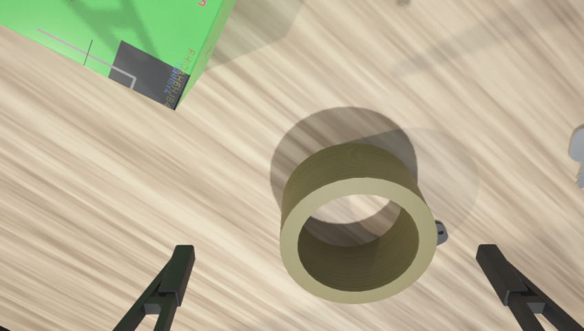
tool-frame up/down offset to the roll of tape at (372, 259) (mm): down 95
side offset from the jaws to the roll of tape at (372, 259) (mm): right 41
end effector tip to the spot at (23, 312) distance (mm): 328
